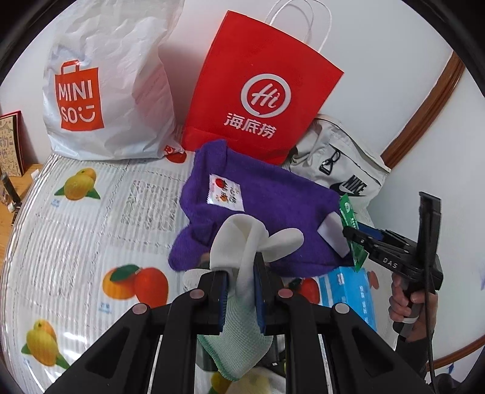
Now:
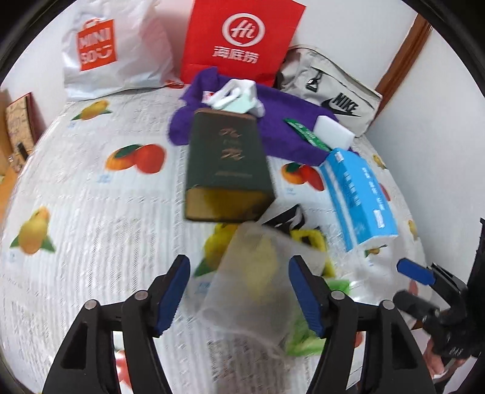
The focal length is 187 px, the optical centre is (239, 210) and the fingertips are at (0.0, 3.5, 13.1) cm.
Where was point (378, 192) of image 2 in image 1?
[369, 311]
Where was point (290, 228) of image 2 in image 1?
[283, 362]
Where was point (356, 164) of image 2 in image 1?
[354, 282]
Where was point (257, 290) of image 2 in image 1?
out of view
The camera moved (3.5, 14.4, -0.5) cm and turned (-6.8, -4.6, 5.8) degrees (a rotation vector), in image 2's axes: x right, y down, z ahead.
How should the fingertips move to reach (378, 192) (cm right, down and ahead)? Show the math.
Match in image 1: (369, 311)
Lens distortion: too large to triangulate
Depth by eye ≈ 22.8 cm
Right of the camera ≈ 21.5 cm
Down from the camera ≈ -2.8 cm
From the fingertips = (right, down, depth) - fingertips = (21.5, -2.8, 22.8) - (0.0, 3.5, 13.1) = (21.5, -6.3, 9.7) cm
Between the fingers? no
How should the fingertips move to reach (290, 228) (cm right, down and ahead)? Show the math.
Match in image 1: (283, 362)
Lens distortion: too large to triangulate
Depth by eye ≈ 19.0 cm
Right of the camera = (x - centre x) × depth / focal length = (290 - 239) × 19.0 / 187 = 5.2 cm
Down from the camera = (y - centre y) × depth / focal length = (228 - 210) × 19.0 / 187 = 1.8 cm
From the fingertips = (right, down, depth) - fingertips = (5.2, 1.8, 19.0) - (0.0, 3.5, 13.1) = (5.2, -1.7, 5.9) cm
Between the fingers? no
